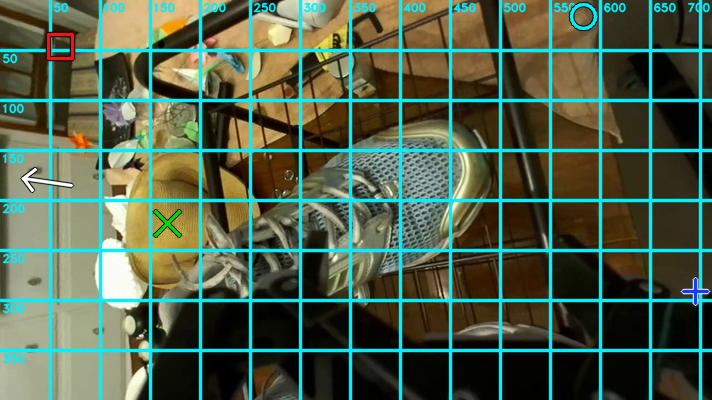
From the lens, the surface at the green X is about 0.7 m away.
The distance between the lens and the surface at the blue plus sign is 1.1 m.
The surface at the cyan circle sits 0.5 m from the camera.
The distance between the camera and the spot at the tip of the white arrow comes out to 1.5 m.
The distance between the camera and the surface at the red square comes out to 1.6 m.
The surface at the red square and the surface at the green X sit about 1.3 m from each other.
